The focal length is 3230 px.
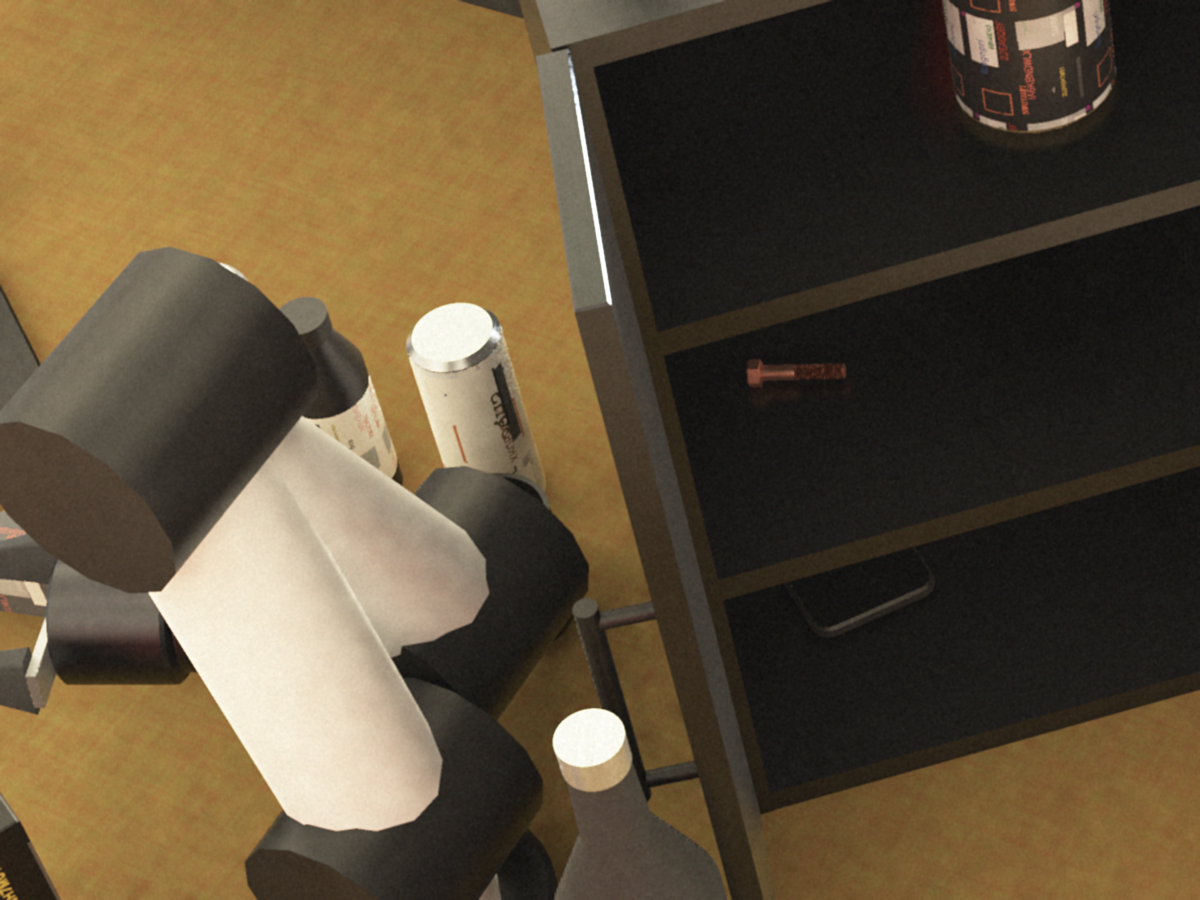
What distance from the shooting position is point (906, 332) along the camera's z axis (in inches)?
64.26

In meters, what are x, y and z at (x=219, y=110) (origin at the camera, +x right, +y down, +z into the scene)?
(-0.254, -0.227, 2.158)

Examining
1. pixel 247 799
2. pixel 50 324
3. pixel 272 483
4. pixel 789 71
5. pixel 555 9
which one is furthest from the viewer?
pixel 50 324

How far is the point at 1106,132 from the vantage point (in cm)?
145.7

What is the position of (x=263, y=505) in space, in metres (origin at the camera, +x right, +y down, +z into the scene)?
(-0.148, 0.024, 1.421)

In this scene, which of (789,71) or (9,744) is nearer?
(789,71)

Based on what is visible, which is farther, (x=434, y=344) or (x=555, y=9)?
(x=434, y=344)

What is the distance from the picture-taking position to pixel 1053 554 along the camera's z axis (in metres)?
1.734

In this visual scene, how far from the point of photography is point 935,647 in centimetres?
170.5

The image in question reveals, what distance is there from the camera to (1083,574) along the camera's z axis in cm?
172.0

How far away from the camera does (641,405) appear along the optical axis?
1272mm

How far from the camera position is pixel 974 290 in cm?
164.4

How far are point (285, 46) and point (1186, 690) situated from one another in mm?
836

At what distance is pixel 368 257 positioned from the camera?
79.80 inches

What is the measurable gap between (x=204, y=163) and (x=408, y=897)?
2.433 feet

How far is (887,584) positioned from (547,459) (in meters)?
0.244

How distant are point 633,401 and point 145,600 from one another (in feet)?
1.593
